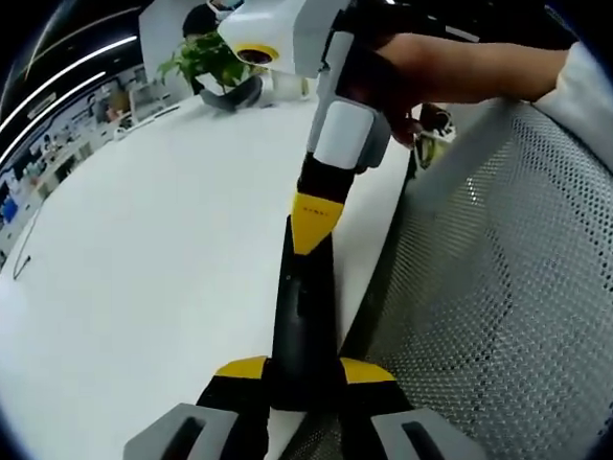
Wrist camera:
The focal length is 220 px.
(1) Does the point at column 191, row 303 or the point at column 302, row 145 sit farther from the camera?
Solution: For the point at column 191, row 303 versus the point at column 302, row 145, the deeper object is the point at column 302, row 145.
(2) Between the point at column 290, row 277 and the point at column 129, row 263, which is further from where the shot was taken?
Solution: Between the point at column 290, row 277 and the point at column 129, row 263, the one that lies farther from the camera is the point at column 129, row 263.
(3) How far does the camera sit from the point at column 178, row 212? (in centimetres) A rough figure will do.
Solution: Along the camera's viewing axis, the point at column 178, row 212 is 23cm out.
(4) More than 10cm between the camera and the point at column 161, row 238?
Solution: Yes.
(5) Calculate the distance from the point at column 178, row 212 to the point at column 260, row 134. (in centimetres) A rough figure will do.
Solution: The estimated distance from the point at column 260, row 134 to the point at column 178, row 212 is 22cm.
